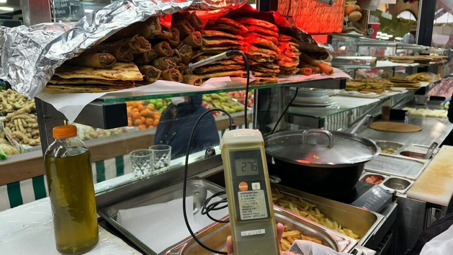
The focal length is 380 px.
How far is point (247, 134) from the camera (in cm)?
62.3
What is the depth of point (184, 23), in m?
0.873
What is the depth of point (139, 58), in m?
0.807
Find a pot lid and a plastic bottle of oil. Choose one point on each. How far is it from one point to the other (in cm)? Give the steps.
Pot lid: pixel (321, 148), depth ≈ 114.7 cm
Plastic bottle of oil: pixel (71, 192), depth ≈ 73.3 cm
Difference across the image ≈ 58.3 cm
Depth difference = 114.7 − 73.3 = 41.4 cm
Total distance = √(difference across the image² + depth difference²) = √(58.3² + 41.4²) = 71.5 cm
